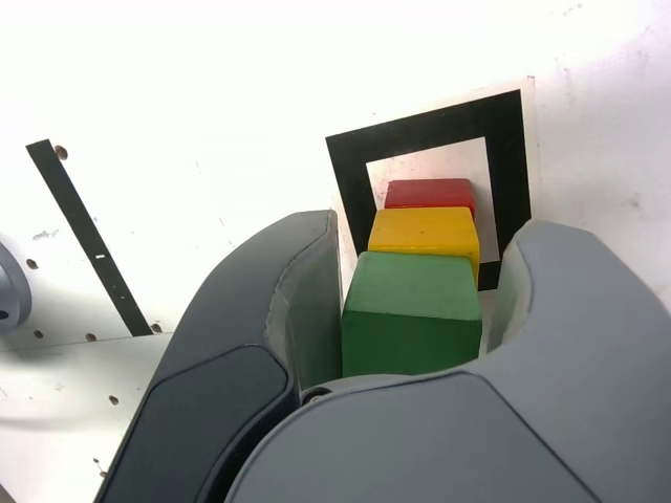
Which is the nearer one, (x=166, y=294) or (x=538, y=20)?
(x=538, y=20)

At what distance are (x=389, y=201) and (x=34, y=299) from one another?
29.4 cm

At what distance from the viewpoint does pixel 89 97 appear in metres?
0.235

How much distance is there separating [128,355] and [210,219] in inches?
5.94

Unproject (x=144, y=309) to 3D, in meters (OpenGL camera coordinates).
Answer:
(-0.138, -0.042, -0.299)

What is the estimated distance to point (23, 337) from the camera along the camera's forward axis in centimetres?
34.0

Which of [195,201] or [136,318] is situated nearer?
[195,201]

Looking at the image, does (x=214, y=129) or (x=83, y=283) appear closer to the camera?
(x=214, y=129)

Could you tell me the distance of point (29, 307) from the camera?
31.9 centimetres

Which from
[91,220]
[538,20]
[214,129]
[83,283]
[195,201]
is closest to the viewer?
[538,20]

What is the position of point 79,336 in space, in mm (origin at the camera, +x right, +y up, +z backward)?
(-203, -68, -326)

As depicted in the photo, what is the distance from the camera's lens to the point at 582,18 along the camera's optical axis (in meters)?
0.175

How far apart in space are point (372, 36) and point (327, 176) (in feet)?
0.240

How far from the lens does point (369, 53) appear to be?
197mm

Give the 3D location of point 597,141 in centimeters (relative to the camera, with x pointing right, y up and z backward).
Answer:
(12.7, 5.3, -19.4)

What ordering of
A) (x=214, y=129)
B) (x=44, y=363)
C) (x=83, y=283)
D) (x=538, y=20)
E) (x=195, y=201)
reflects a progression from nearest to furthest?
(x=538, y=20) < (x=214, y=129) < (x=195, y=201) < (x=83, y=283) < (x=44, y=363)

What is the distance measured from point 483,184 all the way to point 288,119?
10.9 cm

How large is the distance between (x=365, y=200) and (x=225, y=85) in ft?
0.318

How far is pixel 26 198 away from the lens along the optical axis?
10.85 inches

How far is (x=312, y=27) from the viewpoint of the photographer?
197mm

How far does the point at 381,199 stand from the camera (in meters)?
0.228

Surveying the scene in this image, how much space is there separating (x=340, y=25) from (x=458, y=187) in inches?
3.80

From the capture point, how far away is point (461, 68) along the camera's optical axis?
0.631 feet
